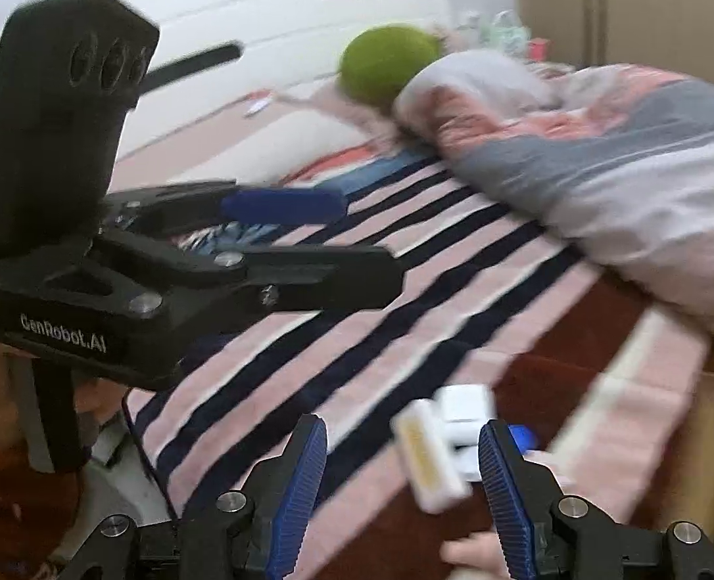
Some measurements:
range to the white headboard at 280,9:
932 mm.
which farther the spot at 475,367 vs the spot at 523,504:
The spot at 475,367.
the spot at 153,183 distance from viewpoint:
678 mm.
the gold-label box at 431,462 range from camera:
260 mm.
viewer distance to the white case at 467,403:
298 mm.
depth reading for the spot at 137,243:
102 mm.
straight-line distance the gold-label box at 431,462 to the white case at 467,403:
61 mm.
